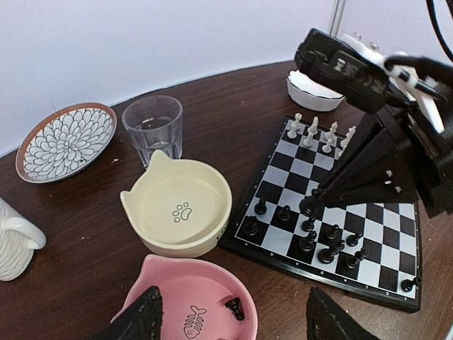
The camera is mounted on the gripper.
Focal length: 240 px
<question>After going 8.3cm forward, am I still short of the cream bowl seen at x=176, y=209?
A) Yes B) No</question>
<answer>A</answer>
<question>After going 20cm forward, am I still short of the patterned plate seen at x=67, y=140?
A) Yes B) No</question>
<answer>A</answer>
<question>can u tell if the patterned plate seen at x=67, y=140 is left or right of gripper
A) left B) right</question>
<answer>A</answer>
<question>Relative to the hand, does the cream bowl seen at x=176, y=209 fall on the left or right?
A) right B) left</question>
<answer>B</answer>
